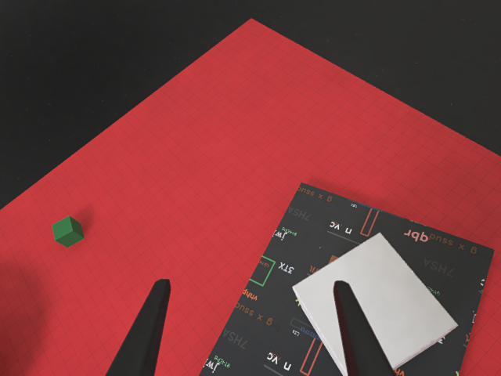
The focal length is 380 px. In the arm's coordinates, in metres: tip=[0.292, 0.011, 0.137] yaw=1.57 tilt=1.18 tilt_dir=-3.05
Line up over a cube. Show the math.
Cube: at (381, 300)
Spot straight below the gripper: (295, 339)
Error right in the picture ~ 0.054 m
Error up in the picture ~ 0.010 m
Picture right, in the arm's axes = (cos(yaw), sin(yaw)) = (cos(1.57), sin(1.57)) = (0.001, 1.000)
Picture up, in the arm's axes = (-sin(yaw), cos(yaw)) = (-1.000, 0.001)
Move = error right * picture right + error up * picture up = 0.054 * (0.001, 1.000) + 0.010 * (-1.000, 0.001) = (-0.010, 0.054) m
Goal = tip + move = (0.292, 0.011) + (-0.010, 0.054) = (0.282, 0.065) m
Distance to move = sqrt((-0.010)**2 + 0.054**2) = 0.055 m
Lined up to begin with (within 0.02 m)? 0.055 >= 0.02, so no
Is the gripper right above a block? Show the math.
Block: at (67, 232)
Spot straight below the gripper: (295, 339)
Error right in the picture ~ -0.196 m
Error up in the picture ~ 0.093 m
Picture right, in the arm's axes = (cos(yaw), sin(yaw)) = (cos(1.57), sin(1.57)) = (0.001, 1.000)
Picture up, in the arm's axes = (-sin(yaw), cos(yaw)) = (-1.000, 0.001)
Move = error right * picture right + error up * picture up = -0.196 * (0.001, 1.000) + 0.093 * (-1.000, 0.001) = (-0.093, -0.196) m
Goal = tip + move = (0.292, 0.011) + (-0.093, -0.196) = (0.199, -0.185) m
Distance to move = sqrt((-0.093)**2 + (-0.196)**2) = 0.217 m
Lined up (within 0.02 m)? 0.217 >= 0.02, so no
